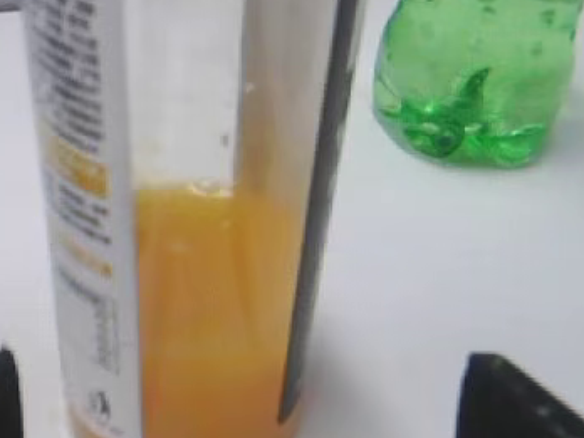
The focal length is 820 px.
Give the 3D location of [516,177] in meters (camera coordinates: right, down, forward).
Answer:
(0.070, -0.013, 0.266)

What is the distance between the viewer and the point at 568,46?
25.3 centimetres

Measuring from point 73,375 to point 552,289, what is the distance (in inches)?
5.24

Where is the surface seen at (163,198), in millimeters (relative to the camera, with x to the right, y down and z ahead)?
(-19, -3, 118)

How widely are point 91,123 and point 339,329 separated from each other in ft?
0.365

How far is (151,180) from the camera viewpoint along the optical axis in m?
0.116

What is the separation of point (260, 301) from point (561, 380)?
3.83 inches

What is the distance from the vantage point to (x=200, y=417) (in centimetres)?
14.9

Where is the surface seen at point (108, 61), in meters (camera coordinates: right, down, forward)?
(-0.024, -0.020, 0.105)

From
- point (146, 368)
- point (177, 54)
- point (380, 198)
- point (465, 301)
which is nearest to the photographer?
point (177, 54)

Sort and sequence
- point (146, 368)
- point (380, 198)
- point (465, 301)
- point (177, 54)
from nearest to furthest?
point (177, 54)
point (146, 368)
point (465, 301)
point (380, 198)

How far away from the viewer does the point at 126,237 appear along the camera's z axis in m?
0.122

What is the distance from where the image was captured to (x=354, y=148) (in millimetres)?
271

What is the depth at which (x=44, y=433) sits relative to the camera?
17.5cm

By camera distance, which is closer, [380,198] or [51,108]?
[51,108]

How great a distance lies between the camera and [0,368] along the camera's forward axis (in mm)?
108

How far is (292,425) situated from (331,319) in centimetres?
4.0

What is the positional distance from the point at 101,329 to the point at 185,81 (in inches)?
1.92

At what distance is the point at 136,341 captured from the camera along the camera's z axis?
13.5cm

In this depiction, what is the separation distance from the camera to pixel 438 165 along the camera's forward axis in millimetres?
268

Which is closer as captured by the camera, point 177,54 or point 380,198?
point 177,54

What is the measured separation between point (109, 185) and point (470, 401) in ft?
0.192

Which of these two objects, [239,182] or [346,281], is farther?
[346,281]
